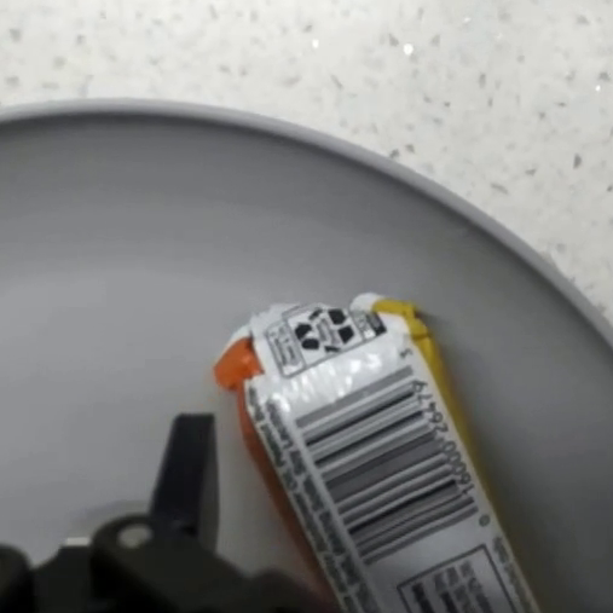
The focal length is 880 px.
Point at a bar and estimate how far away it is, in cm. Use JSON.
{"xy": [388, 463], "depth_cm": 17.0}
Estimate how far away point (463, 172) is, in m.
0.19
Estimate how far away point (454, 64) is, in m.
0.19
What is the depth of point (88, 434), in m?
0.20
